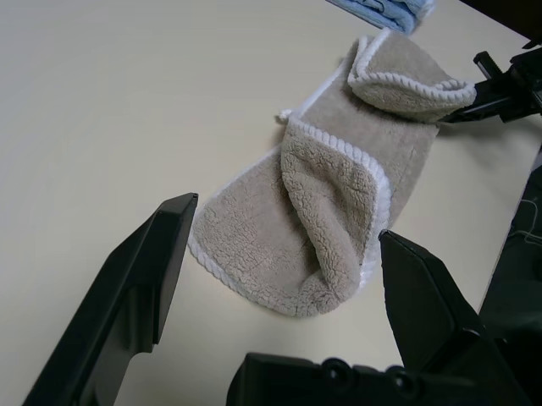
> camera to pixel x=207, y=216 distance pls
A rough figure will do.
about 23 cm
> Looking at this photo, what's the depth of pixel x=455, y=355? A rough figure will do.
about 8 cm
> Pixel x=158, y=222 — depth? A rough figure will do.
about 10 cm
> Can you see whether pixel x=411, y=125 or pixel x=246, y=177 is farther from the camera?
pixel x=411, y=125
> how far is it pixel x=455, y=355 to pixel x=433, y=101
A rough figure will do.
about 26 cm
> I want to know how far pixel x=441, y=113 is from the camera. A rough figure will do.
about 30 cm
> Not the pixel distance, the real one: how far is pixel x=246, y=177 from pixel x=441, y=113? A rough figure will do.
about 19 cm
